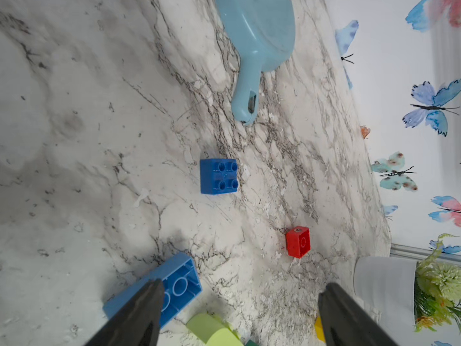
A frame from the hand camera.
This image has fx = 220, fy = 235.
**How far should the jaws open to grab the square blue brick at (218, 176)? In inches, please. Just the number.**
1.4

**I want the one farther from the camera, the square blue brick at (218, 176) or the upturned oblong blue brick at (182, 282).**
square blue brick

